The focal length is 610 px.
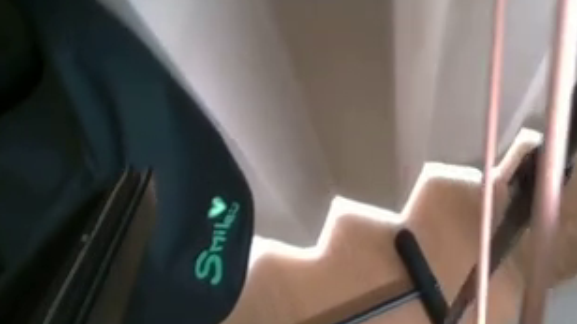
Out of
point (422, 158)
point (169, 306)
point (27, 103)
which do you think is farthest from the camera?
point (422, 158)

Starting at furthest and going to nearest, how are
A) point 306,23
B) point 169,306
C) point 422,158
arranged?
point 422,158 > point 306,23 > point 169,306

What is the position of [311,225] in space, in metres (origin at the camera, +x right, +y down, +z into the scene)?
(0.044, 0.116, 1.117)

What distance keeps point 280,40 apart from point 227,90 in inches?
3.31

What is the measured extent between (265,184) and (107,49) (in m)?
0.462

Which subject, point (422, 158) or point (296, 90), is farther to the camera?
point (422, 158)

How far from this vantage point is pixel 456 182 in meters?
1.265

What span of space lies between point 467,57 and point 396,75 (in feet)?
0.654

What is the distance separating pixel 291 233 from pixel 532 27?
0.552 metres

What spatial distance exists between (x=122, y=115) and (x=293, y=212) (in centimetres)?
59.0

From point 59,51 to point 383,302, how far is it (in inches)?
37.40

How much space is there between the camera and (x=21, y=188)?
31.5 cm

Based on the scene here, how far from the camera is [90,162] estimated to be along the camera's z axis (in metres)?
0.375

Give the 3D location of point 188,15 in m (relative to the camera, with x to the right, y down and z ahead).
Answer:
(-0.082, -0.121, 0.529)

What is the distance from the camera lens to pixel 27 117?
1.046 feet

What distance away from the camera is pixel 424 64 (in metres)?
0.808

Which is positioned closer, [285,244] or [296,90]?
[296,90]

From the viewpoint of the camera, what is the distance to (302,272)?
1.234 metres

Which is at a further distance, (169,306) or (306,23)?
(306,23)

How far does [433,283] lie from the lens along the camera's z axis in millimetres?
1154

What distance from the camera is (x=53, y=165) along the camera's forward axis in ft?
1.107

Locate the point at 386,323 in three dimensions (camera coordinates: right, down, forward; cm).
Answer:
(19.2, 31.3, 116.8)

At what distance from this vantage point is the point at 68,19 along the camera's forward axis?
1.171 ft
